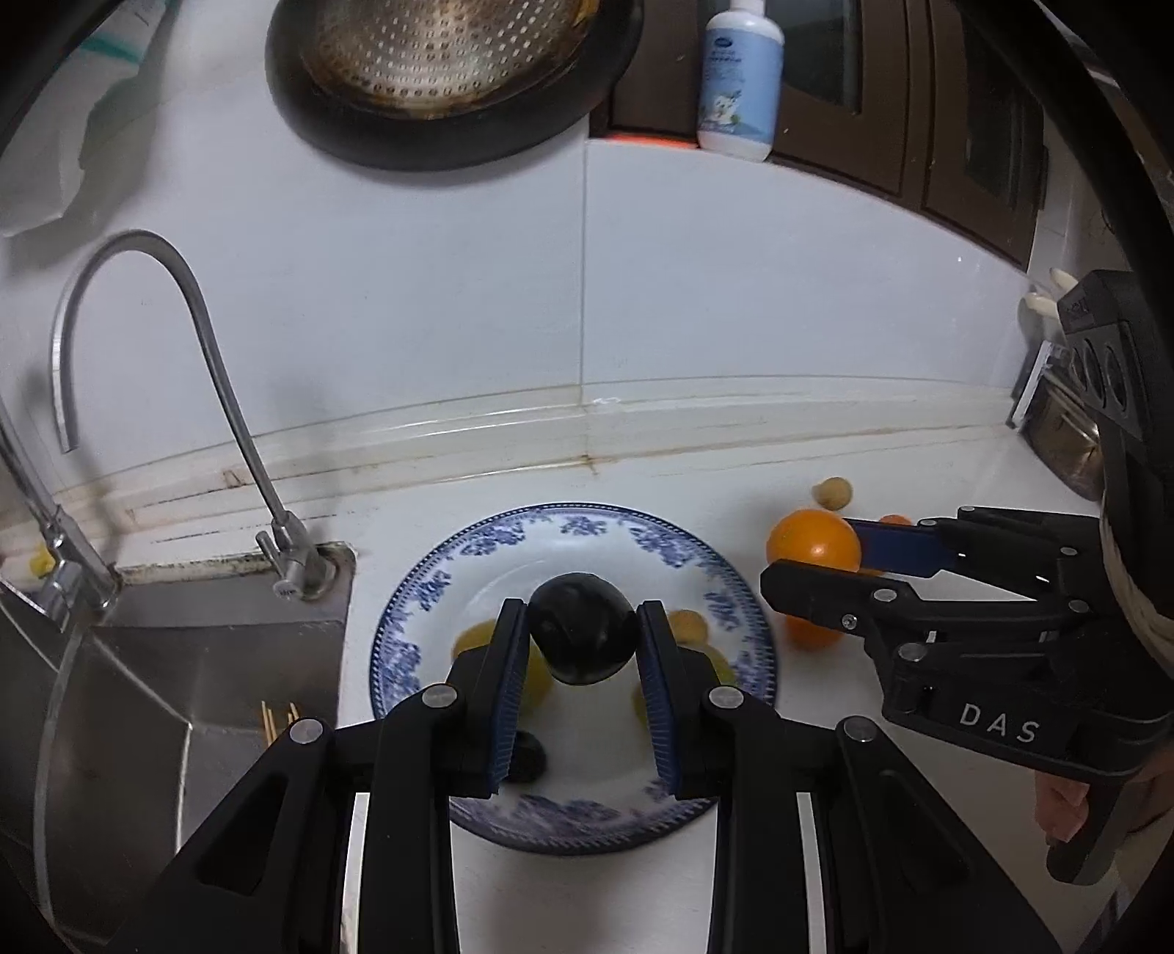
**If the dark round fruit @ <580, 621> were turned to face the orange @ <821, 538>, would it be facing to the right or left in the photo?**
right

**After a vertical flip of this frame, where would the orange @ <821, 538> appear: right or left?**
right

